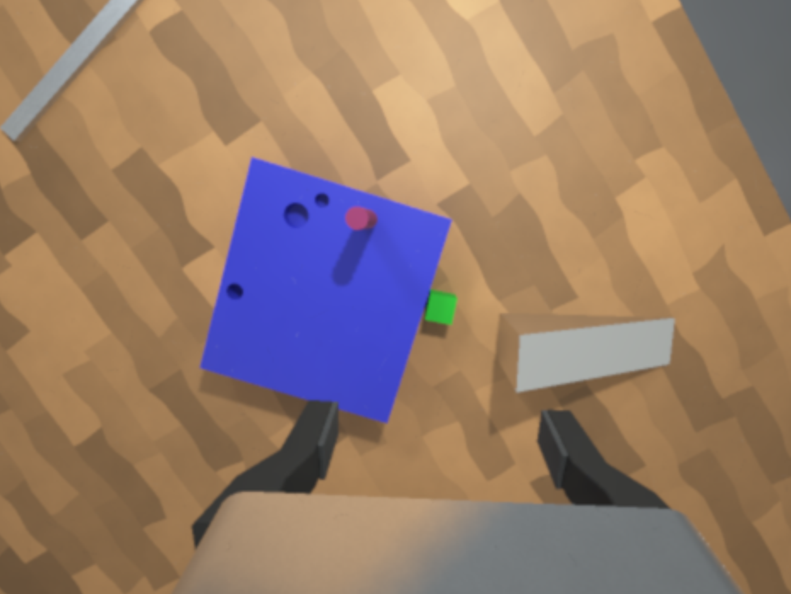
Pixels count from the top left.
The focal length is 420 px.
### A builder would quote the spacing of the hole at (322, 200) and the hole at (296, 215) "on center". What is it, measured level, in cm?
2.7 cm

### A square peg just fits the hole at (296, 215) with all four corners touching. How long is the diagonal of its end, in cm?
2.3 cm

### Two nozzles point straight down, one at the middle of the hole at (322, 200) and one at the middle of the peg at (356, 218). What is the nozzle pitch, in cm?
4.4 cm

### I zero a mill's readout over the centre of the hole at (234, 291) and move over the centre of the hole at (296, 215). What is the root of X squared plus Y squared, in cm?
9.1 cm

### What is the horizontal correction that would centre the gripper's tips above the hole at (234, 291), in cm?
17.7 cm

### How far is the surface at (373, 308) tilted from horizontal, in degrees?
0°

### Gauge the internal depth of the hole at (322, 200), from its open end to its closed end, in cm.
1.2 cm

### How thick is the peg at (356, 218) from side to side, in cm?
1.7 cm

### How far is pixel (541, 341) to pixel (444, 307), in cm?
9.7 cm

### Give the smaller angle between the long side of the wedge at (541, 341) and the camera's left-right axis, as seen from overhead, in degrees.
1°

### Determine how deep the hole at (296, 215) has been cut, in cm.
1.4 cm

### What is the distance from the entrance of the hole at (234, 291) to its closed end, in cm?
1.7 cm

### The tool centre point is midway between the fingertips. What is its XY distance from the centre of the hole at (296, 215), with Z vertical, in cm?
14.1 cm

